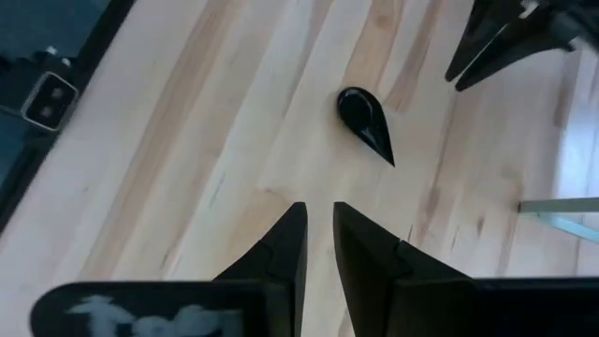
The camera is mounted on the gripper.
1. What's the distance to the spot at (512, 138) from the camera position?
37.9 centimeters.
2. Not the pixel distance, the real one: how far is the spot at (504, 125) from the spot at (100, 234)?
46.6 centimeters.
3. From the camera's point of view, is the spot at (100, 234) or the spot at (340, 43) farther away?
The spot at (340, 43).
4. Which is closer to where the photo was taken from, the spot at (279, 173) or the spot at (293, 321)?
The spot at (293, 321).
